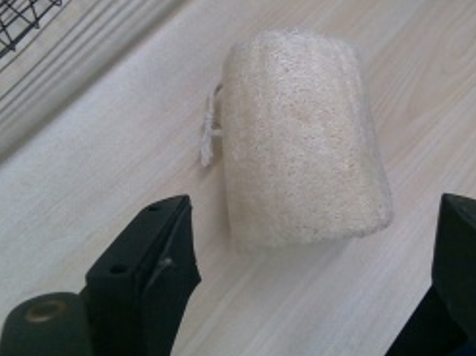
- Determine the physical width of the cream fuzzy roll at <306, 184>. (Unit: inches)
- 2.2 in
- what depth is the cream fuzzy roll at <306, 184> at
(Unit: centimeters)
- 14.2 cm
